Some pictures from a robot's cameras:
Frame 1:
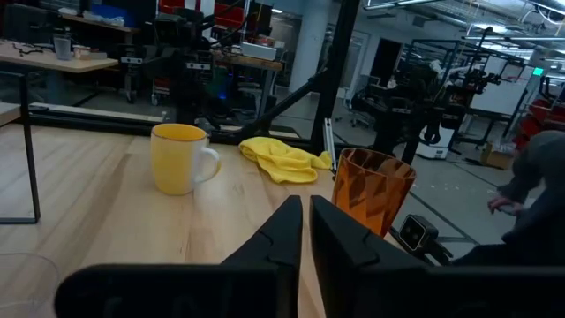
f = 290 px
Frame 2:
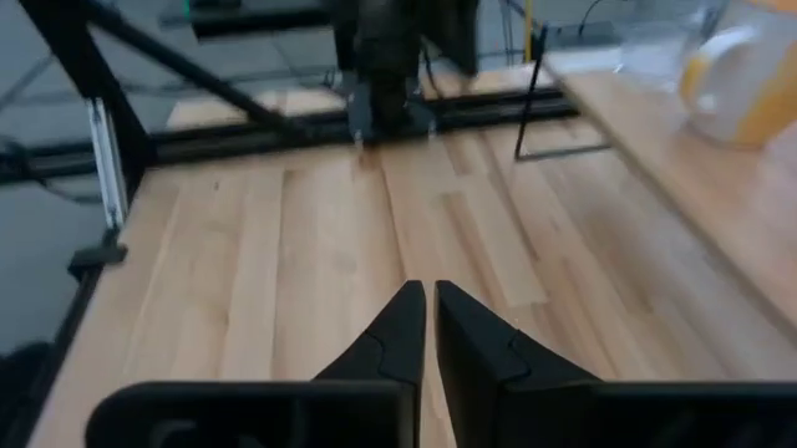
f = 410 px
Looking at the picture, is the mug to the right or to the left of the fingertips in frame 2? Right
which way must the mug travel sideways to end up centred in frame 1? Right
